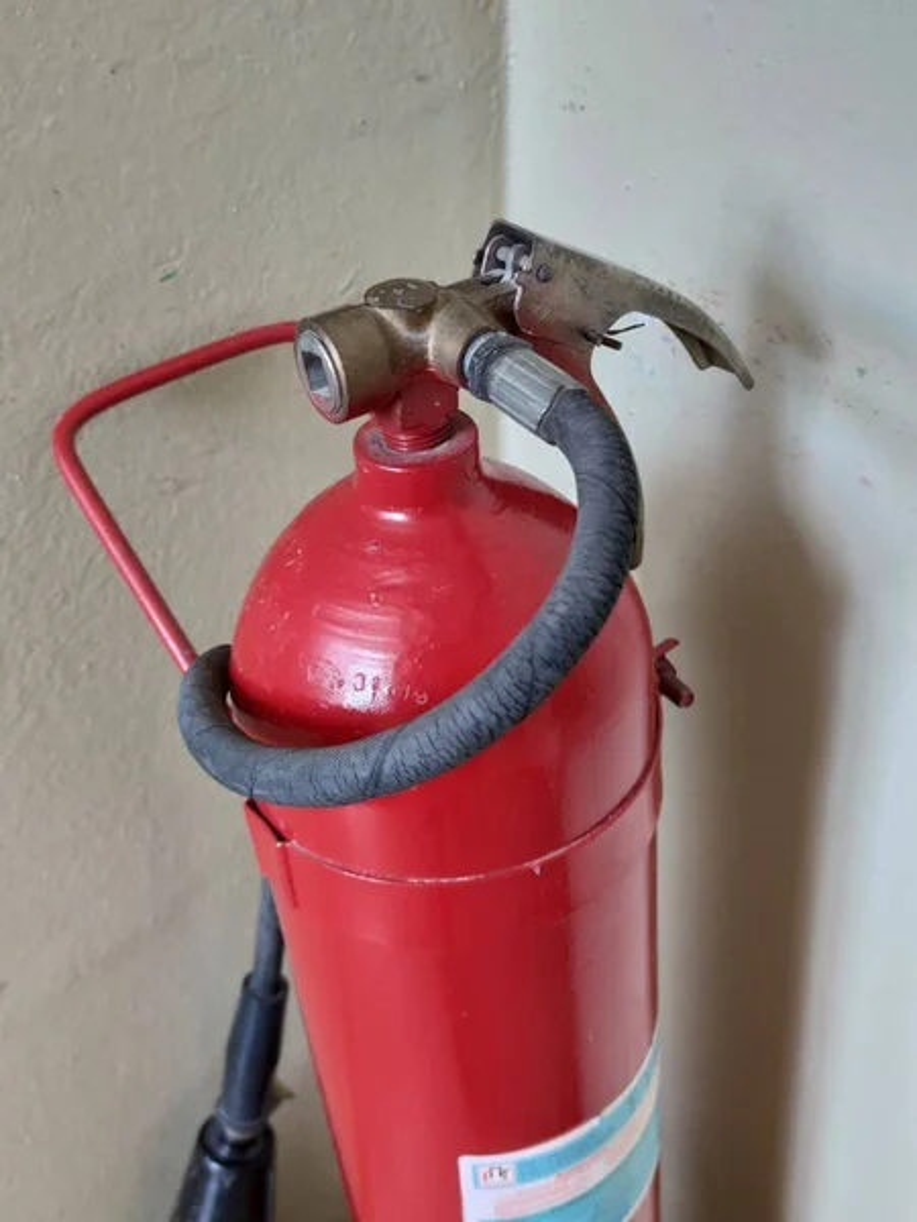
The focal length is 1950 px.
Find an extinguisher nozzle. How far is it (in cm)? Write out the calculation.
Location: (241, 1098)
Edges: (221, 1220), (265, 882)
Span in pixels = √((265 − 221)² + (1220 − 882)²) = 341 px
Physical span ≈ 16.1 cm
Distance from the camera = focal length × physical span / span in pixels = 1950 × 16.1 / 341 = 92.1 cm
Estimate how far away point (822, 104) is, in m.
0.687
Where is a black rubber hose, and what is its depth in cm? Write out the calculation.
Location: (486, 691)
Edges: (245, 797), (636, 512)
Span in pixels = √((636 − 245)² + (797 − 512)²) = 484 px
Physical span ≈ 15.1 cm
Distance from the camera = focal length × physical span / span in pixels = 1950 × 15.1 / 484 = 60.8 cm
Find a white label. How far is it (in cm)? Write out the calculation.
Location: (575, 1165)
Edges: (463, 1216), (657, 1127)
Span in pixels = √((657 − 463)² + (1216 − 1127)²) = 213 px
Physical span ≈ 8.4 cm
Distance from the camera = focal length × physical span / span in pixels = 1950 × 8.4 / 213 = 76.9 cm
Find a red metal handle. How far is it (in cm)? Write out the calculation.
Location: (98, 502)
Edges: (123, 579), (180, 355)
Span in pixels = √((180 − 123)² + (579 − 355)²) = 231 px
Physical span ≈ 8.9 cm
Distance from the camera = focal length × physical span / span in pixels = 1950 × 8.9 / 231 = 75.1 cm
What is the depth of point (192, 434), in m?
0.820
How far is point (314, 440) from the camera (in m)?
0.864
